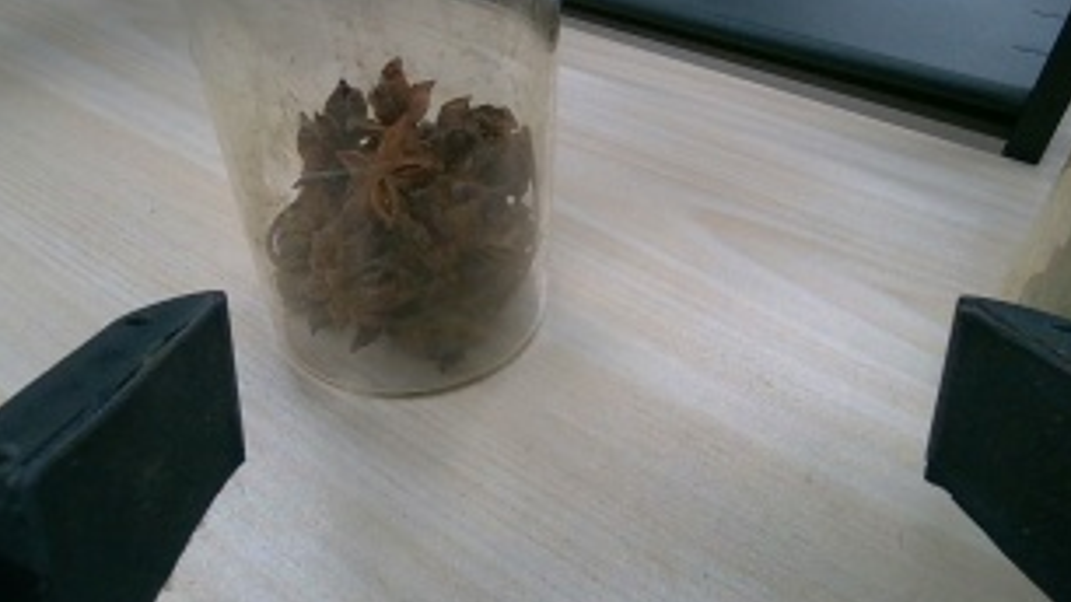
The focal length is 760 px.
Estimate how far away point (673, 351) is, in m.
0.171
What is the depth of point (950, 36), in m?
0.277
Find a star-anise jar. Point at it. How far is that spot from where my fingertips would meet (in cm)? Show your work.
Where the fingertips would meet: at (569, 314), depth ~ 11.2 cm
Star-anise jar: at (379, 127), depth ~ 12.3 cm
Forward = object depth - fingertip depth = 12.3 - 11.2 = 1.1 cm
Right of the fingertips ~ -3.0 cm
Down from the fingertips ~ -2.9 cm
Distance = sqrt(forward**2 + right**2 + down**2) = sqrt(1.1**2 + (-3.0)**2 + (-2.9)**2) = 4.3 cm
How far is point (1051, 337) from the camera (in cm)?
7.9
